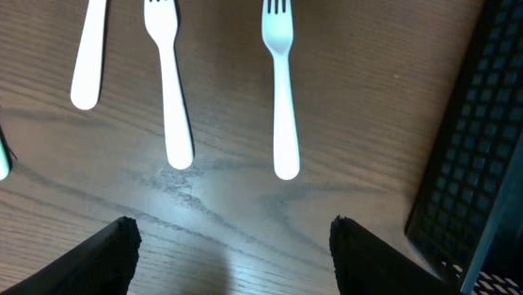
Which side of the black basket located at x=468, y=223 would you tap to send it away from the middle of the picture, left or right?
left
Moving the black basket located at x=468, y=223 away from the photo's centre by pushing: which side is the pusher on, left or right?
left
